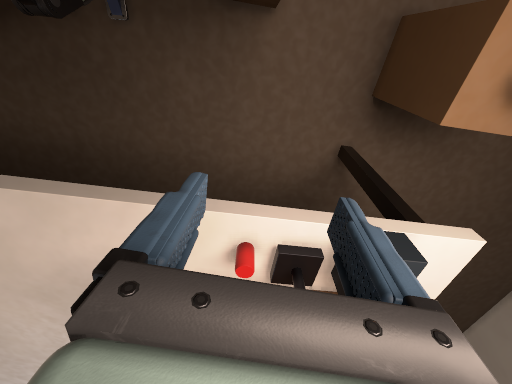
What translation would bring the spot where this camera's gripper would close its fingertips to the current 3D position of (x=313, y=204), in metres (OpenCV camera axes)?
(0.337, 0.067, 1.260)

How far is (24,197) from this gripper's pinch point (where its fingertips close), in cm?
59.6

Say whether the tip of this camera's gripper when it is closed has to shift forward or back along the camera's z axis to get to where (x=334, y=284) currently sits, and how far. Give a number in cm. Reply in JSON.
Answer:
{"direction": "forward", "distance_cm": 49.9}

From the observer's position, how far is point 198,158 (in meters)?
1.25

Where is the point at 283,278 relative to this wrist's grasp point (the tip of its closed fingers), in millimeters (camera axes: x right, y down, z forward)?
(60, 209, 437)

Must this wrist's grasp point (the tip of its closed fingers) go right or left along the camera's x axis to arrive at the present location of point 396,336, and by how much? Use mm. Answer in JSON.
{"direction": "right", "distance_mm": 25}

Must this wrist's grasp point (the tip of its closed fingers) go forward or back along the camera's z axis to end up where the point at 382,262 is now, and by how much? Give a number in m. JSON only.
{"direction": "back", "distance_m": 0.056}

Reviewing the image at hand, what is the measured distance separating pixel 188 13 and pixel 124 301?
115.3 centimetres

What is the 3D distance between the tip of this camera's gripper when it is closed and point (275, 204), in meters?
1.26

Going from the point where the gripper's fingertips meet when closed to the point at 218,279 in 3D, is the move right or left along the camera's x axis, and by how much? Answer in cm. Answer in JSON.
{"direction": "left", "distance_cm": 1.9}

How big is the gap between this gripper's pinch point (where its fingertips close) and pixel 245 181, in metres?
1.18

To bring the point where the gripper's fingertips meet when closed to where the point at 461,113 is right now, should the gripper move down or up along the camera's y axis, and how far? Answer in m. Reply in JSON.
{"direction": "up", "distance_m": 0.233}

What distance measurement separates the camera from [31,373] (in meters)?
0.93

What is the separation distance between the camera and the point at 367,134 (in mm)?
1186

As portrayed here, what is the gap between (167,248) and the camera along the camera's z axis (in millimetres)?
86

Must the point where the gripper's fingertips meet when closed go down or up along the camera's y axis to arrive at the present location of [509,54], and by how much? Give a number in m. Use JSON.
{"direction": "up", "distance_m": 0.356}

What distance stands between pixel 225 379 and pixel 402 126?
1.39 metres

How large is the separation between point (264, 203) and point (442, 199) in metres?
1.06

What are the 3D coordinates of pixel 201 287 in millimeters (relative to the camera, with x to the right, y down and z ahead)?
(-14, 25, 61)

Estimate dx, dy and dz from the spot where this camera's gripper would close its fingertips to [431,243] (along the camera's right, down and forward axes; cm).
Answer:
(41.8, 11.8, 41.9)
